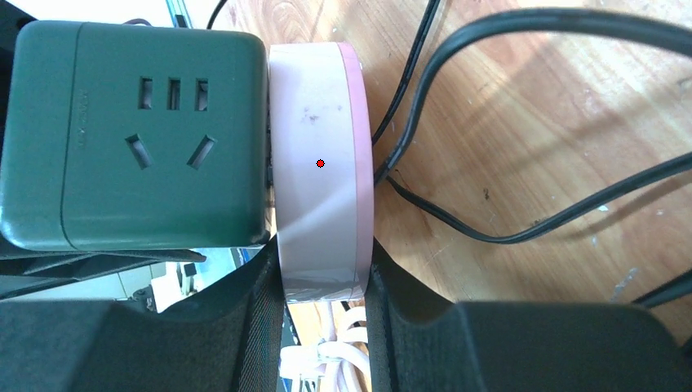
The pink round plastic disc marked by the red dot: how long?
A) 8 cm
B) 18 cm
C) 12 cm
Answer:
A)
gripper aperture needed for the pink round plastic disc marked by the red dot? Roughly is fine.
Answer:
3 cm
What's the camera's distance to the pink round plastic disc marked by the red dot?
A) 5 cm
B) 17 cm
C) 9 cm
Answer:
C)
